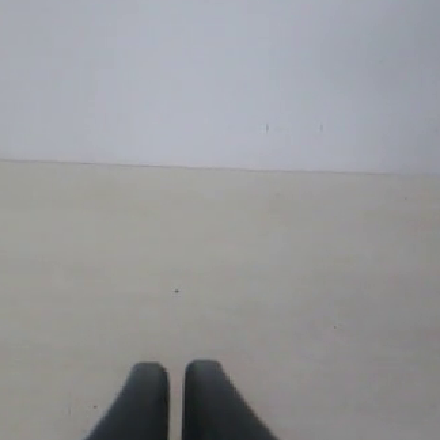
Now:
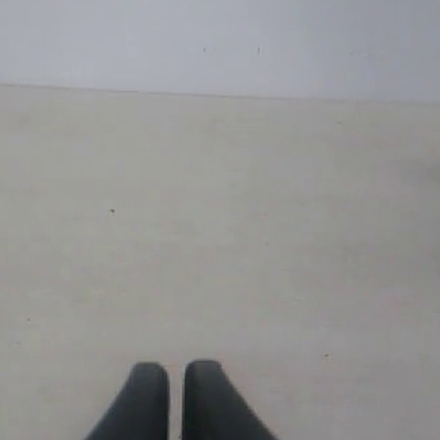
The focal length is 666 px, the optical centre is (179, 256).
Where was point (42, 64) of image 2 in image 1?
[111, 139]
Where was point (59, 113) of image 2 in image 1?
[126, 187]
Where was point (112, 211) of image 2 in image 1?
[176, 287]
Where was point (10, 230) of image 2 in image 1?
[77, 306]
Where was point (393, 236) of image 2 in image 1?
out of view
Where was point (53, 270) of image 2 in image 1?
[118, 349]
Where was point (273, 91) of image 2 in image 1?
[337, 165]
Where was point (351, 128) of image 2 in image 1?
[418, 203]
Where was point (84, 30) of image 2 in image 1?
[153, 108]
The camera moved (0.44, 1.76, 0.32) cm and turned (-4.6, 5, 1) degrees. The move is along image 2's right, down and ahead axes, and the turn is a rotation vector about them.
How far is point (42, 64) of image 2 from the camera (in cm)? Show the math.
Same point in image 1: (111, 139)
Lens distortion: small
Without the rotation = (111, 139) rotated by (4.6, -5, -1) degrees = (47, 83)
Parallax in y = 83 - 64 = 19 px
Pixels from centre = 83 - 256 = -173 px
Depth = (focal length × move down - pixels from centre × move ahead) / parallax = (666 × 1.76 - (-173) × 0.32) / 19 = (1172.16 - (-55.36)) / 19 = 1227.52 / 19 = 64.6 cm
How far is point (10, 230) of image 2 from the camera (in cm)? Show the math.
Same point in image 1: (77, 306)
Lens distortion: small
Without the rotation = (77, 306) rotated by (4.6, -5, -1) degrees = (17, 255)
Parallax in y = 255 - 230 = 25 px
Pixels from centre = 255 - 256 = -1 px
Depth = (focal length × move down - pixels from centre × move ahead) / parallax = (666 × 1.76 - (-1) × 0.32) / 25 = (1172.16 - (-0.32)) / 25 = 1172.48 / 25 = 46.9 cm
